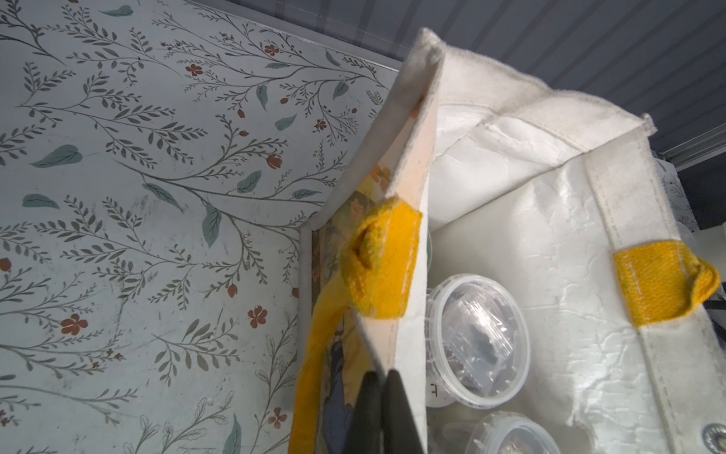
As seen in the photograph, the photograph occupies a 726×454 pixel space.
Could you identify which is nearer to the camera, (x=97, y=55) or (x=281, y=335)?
(x=281, y=335)

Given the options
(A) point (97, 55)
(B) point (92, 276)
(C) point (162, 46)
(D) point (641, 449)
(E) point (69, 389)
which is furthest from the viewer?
(C) point (162, 46)

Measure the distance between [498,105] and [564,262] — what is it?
0.391 ft

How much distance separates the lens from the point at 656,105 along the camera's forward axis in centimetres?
53.9

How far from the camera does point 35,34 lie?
29.7 centimetres

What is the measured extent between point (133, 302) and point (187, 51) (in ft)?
0.832

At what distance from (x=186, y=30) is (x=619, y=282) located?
0.464 metres

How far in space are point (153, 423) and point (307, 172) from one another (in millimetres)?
241

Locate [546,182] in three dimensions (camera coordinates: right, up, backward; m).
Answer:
(0.121, 0.028, -0.192)

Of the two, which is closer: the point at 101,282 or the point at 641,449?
the point at 641,449

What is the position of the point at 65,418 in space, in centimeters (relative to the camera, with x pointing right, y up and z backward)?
(-20.6, -12.4, -22.8)

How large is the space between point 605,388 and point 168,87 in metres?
0.439

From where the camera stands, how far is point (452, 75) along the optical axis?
0.118m

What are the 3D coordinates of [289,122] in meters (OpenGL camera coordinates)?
(-0.085, 0.115, -0.358)

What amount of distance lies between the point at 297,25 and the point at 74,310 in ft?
1.242

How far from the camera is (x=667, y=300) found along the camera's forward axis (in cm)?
16.0

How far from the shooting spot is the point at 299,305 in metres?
0.297

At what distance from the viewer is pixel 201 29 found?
35.6 centimetres

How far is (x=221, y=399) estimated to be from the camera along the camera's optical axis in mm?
259

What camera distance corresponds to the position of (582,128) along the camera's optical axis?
0.156 m

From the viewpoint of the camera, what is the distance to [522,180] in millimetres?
199

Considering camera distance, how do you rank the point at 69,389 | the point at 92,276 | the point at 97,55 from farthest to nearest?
the point at 97,55 > the point at 92,276 > the point at 69,389
